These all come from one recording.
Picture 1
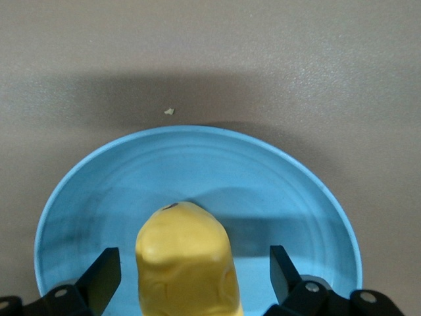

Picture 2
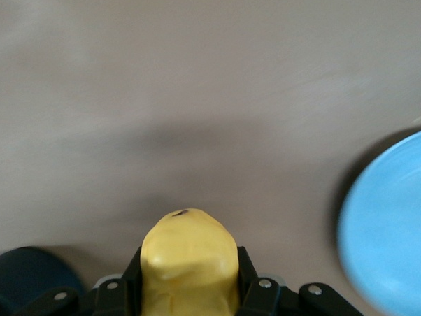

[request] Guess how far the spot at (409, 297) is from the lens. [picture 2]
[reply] 26.6 centimetres
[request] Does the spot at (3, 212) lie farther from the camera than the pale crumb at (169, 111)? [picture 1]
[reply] yes
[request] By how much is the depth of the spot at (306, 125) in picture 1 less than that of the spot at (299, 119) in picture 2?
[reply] 12.1 centimetres
